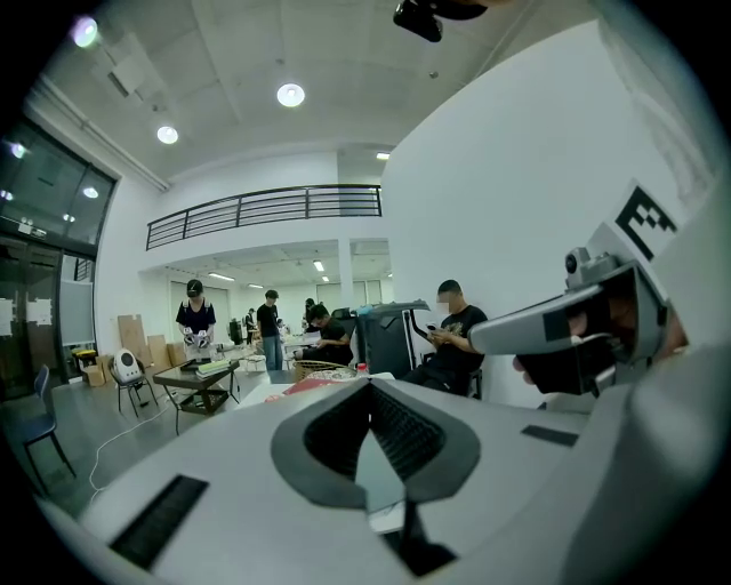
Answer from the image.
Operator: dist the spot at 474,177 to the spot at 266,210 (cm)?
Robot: Estimated: 372.7 cm.
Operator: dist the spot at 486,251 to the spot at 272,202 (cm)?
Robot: Estimated: 392.8 cm.
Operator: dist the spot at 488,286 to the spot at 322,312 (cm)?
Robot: Estimated: 165.9 cm.
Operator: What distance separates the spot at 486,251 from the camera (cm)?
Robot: Approximately 111.9 cm.
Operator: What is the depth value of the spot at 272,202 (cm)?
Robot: About 319.3 cm.
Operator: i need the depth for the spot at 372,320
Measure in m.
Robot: Looks like 1.584 m.
